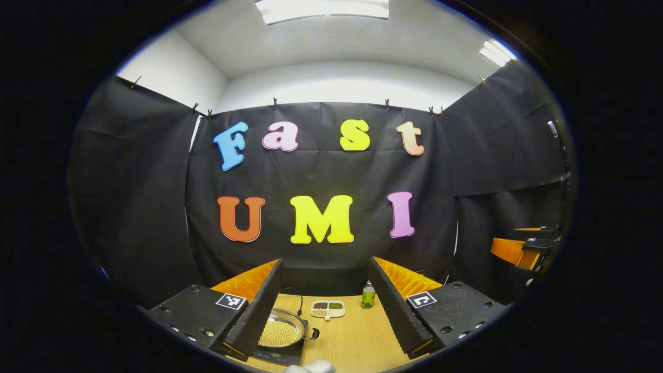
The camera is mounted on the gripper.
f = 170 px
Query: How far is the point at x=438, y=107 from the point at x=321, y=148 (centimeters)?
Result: 125.9 centimeters.
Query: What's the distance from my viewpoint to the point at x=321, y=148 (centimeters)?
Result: 94.1 centimeters.
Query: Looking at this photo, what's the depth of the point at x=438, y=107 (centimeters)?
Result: 117.1 centimeters.
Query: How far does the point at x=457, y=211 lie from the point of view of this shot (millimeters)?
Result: 823 millimeters.
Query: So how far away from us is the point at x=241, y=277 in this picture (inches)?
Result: 3.6 inches.
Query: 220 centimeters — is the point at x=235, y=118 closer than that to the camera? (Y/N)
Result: Y.
